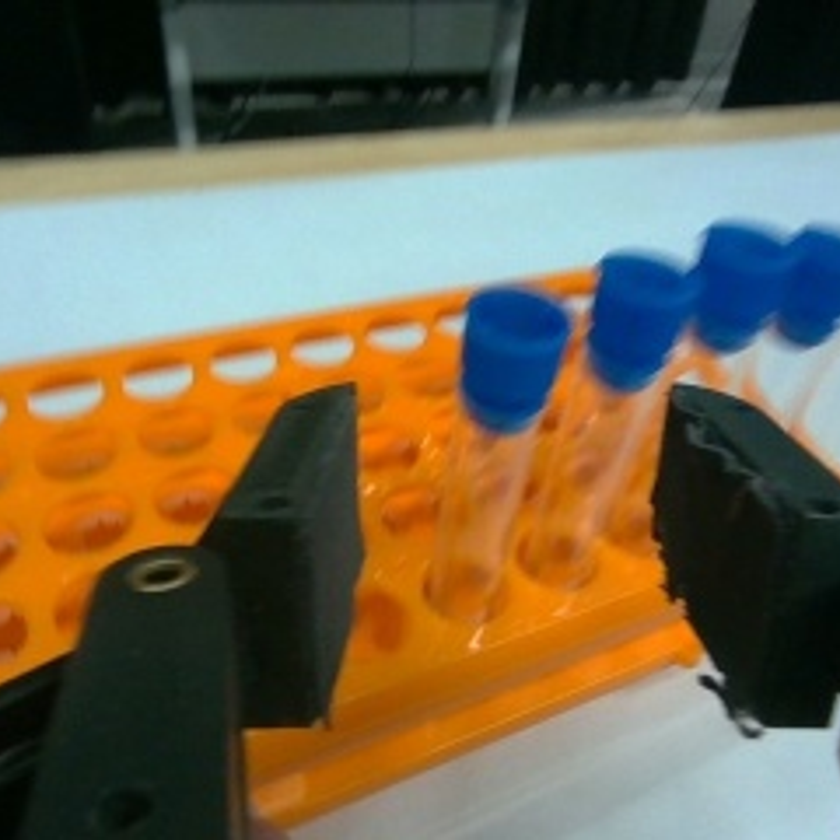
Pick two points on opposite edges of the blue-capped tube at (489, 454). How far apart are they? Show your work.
Actual span ≈ 1.4 cm
Edge pixels: (449, 448), (529, 460)
Span in pixels = sqrt((529 - 449)^2 + (460 - 448)^2) = 81 px
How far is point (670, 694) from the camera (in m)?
0.197
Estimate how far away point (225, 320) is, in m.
0.303
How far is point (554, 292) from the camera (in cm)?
25.2
